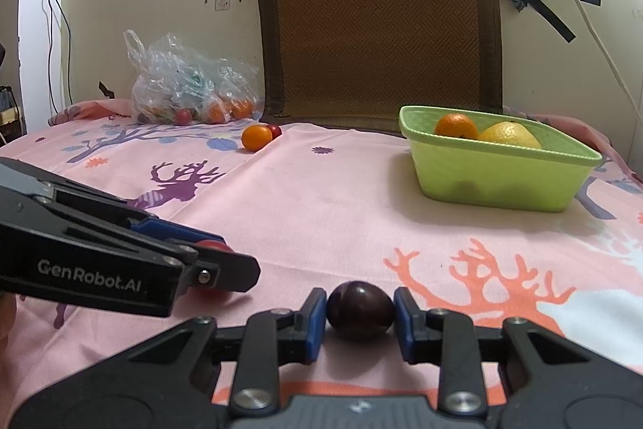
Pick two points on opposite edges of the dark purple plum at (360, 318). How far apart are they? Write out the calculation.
True span: about 2.4 cm
Endpoints: (360, 280), (360, 342)
Span in pixels = 342 - 280 = 62 px
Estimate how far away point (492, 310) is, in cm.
16.0
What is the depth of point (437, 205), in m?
0.264
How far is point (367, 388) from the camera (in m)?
0.125
